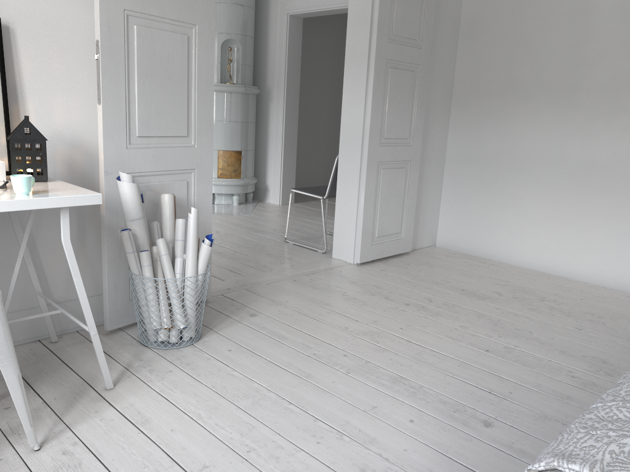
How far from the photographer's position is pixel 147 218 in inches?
105

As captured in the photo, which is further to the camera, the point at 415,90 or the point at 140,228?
the point at 415,90

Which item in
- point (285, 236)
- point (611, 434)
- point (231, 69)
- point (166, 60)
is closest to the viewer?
point (611, 434)

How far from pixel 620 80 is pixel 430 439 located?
3016 mm

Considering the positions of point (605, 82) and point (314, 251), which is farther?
point (314, 251)

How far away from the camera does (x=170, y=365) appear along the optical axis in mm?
2348

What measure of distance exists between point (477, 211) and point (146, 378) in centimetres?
321

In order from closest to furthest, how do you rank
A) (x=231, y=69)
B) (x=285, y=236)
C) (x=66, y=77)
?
(x=66, y=77)
(x=285, y=236)
(x=231, y=69)

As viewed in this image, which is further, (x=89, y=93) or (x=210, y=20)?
(x=210, y=20)

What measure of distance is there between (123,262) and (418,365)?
1.46 metres

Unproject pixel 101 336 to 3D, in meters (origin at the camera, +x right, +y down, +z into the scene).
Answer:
(-1.02, 0.49, 2.60)

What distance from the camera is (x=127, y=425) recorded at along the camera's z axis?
6.22 feet

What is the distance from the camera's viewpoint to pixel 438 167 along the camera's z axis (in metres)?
4.67

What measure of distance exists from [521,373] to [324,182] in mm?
5892

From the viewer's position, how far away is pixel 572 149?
398 centimetres

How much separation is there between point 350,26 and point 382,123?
27.9 inches

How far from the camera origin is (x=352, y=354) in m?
2.57

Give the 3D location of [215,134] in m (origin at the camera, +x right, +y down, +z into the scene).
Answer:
(-1.10, -1.10, 6.02)

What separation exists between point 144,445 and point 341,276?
217cm

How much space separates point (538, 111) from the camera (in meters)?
4.12

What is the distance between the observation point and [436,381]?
92.2 inches

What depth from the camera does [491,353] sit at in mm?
2649

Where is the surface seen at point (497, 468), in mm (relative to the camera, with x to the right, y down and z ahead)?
(595, 763, 1779)
